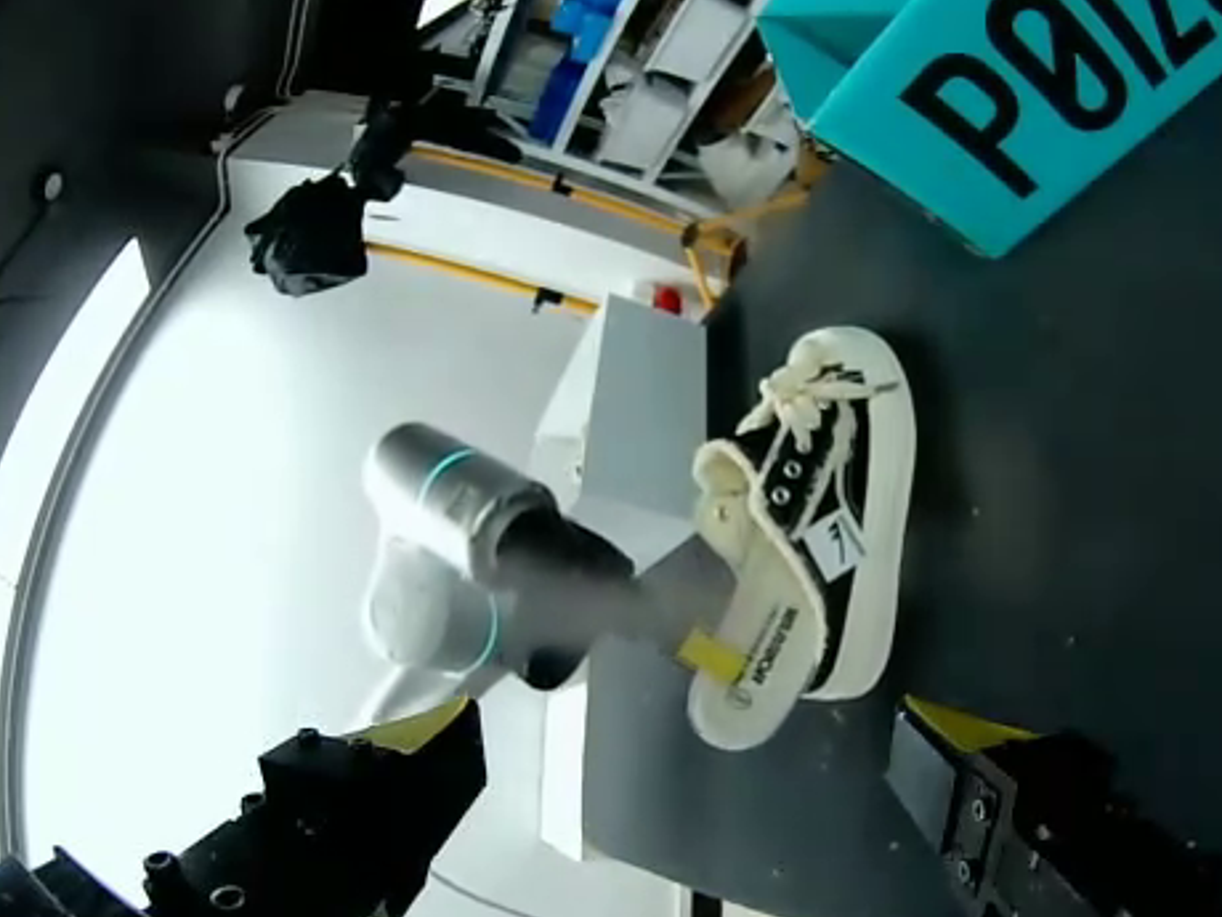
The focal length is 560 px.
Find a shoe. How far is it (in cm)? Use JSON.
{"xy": [808, 487], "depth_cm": 32.3}
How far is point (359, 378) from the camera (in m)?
1.704
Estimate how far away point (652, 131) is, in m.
1.878
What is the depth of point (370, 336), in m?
1.771
